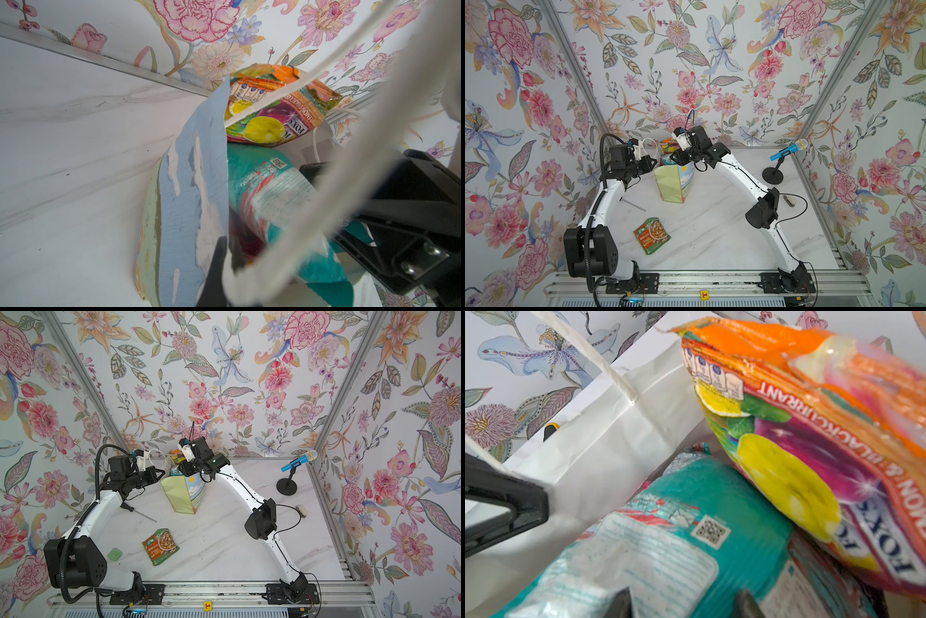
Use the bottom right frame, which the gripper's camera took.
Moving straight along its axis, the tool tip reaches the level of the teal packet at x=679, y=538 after 0.02 m.
